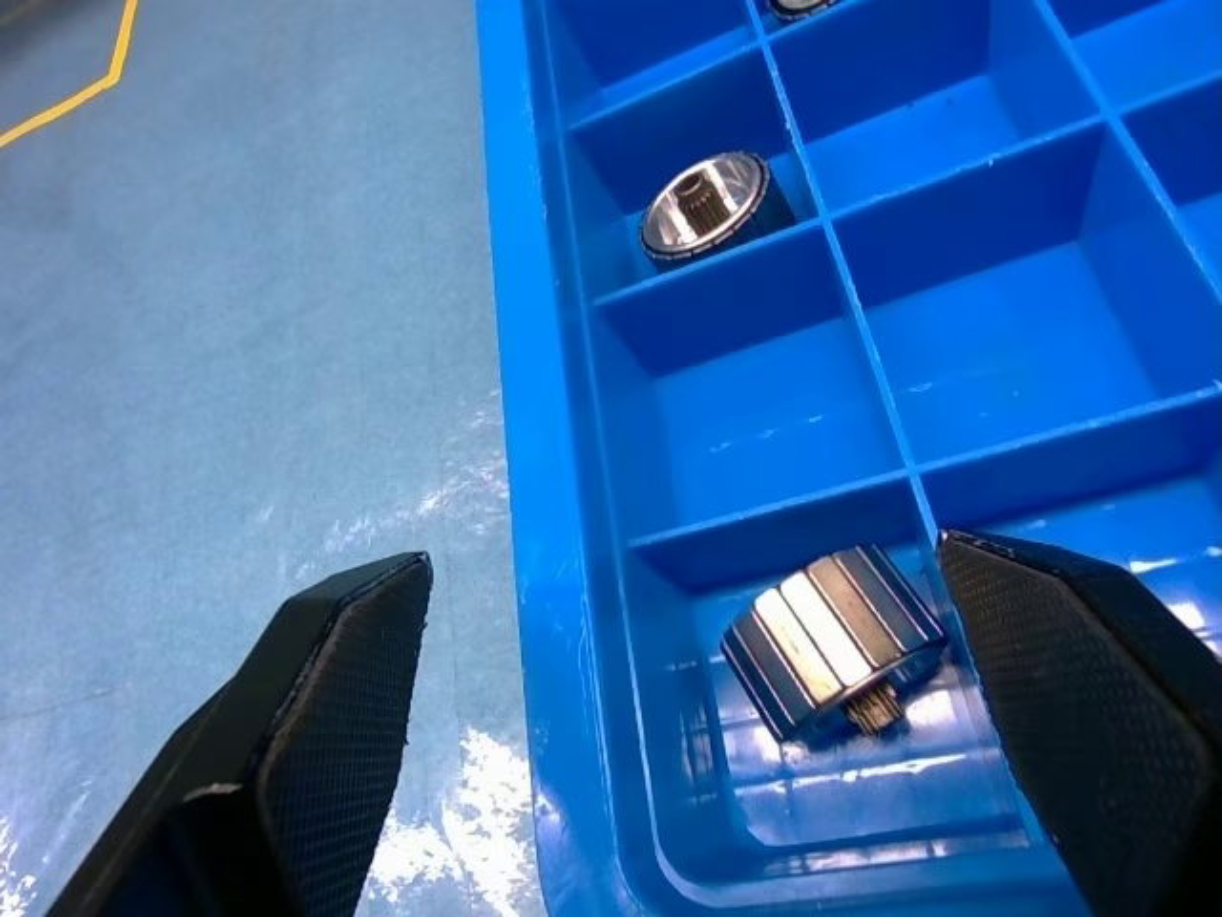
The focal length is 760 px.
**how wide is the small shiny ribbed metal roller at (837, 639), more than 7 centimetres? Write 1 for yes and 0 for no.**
0

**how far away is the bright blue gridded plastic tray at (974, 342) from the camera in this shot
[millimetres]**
159 millimetres from the camera.

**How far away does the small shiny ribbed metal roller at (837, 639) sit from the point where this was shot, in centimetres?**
Close to 12.3 centimetres.

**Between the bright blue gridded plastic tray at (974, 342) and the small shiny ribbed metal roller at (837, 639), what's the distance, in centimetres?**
That's roughly 7.6 centimetres.

